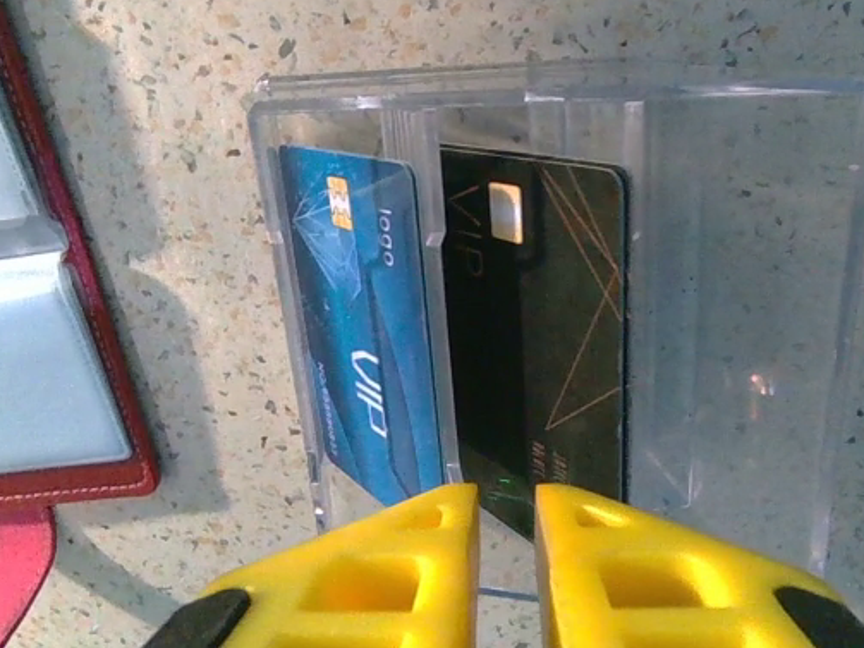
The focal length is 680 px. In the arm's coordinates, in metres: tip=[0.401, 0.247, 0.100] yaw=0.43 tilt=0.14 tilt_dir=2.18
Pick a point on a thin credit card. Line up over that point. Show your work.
Thin credit card: pixel (535, 241)
Where the gripper would land: (511, 370)
Error right in the image ≈ 0.005 m
Error up in the image ≈ 0.027 m
Image right, in the arm's axes = (cos(yaw), sin(yaw)) = (cos(0.43), sin(0.43)) = (0.909, 0.417)
Image up, in the arm's axes = (-sin(yaw), cos(yaw)) = (-0.417, 0.909)
Move = error right × image right + error up × image up = 0.005 × (0.909, 0.417) + 0.027 × (-0.417, 0.909) = (-0.007, 0.027) m
New position = tip + move = (0.401, 0.247) + (-0.007, 0.027) = (0.394, 0.274) m
Length of the move = √((-0.007)² + 0.027²) = 0.028 m
Lined up already (within 0.02 m)? 0.028 ≥ 0.02, so no
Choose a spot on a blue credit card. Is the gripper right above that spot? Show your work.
Blue credit card: pixel (351, 207)
Where the gripper would land: (511, 370)
Error right in the image ≈ -0.032 m
Error up in the image ≈ 0.031 m
Image right, in the arm's axes = (cos(yaw), sin(yaw)) = (cos(0.43), sin(0.43)) = (0.909, 0.417)
Image up, in the arm's axes = (-sin(yaw), cos(yaw)) = (-0.417, 0.909)
Move = error right × image right + error up × image up = -0.032 × (0.909, 0.417) + 0.031 × (-0.417, 0.909) = (-0.042, 0.015) m
New position = tip + move = (0.401, 0.247) + (-0.042, 0.015) = (0.359, 0.262) m
Length of the move = √((-0.042)² + 0.015²) = 0.045 m
Lined up (within 0.02 m)? 0.045 ≥ 0.02, so no
